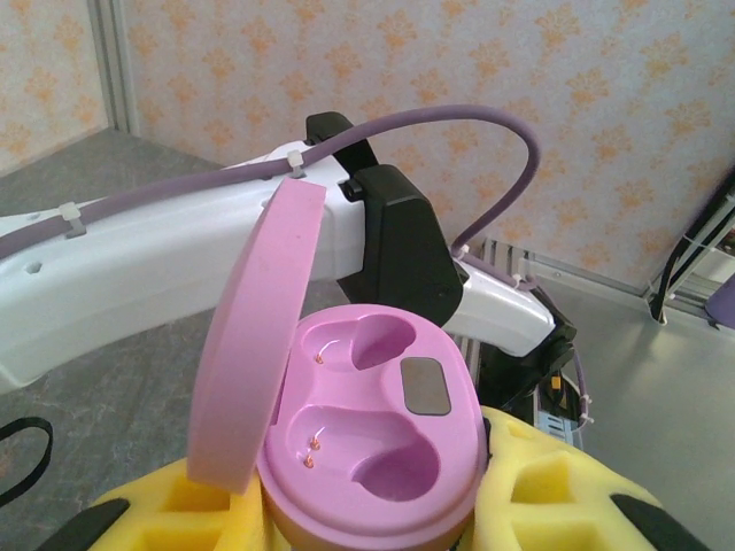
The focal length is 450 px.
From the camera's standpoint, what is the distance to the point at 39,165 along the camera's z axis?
70.4 centimetres

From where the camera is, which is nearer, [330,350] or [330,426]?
[330,426]

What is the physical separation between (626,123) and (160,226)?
0.680m

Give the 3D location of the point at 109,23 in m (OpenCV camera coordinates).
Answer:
(-0.419, -0.420, 0.742)

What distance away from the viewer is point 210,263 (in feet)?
0.661

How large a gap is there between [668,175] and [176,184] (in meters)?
0.725

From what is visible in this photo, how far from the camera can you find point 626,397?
59.2 centimetres

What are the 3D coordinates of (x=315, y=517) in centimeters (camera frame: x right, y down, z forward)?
(-0.7, 3.4, 6.4)

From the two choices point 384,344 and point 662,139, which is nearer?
point 384,344

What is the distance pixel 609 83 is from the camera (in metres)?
0.621

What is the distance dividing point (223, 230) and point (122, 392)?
13.54 inches

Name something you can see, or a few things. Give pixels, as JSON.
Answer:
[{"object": "purple cable", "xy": [459, 113]}]

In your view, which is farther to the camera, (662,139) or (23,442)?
(662,139)

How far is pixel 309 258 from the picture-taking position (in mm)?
63

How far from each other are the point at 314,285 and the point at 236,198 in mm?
430

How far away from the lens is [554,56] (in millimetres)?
620

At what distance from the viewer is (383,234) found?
20.8cm

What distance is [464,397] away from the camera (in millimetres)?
84
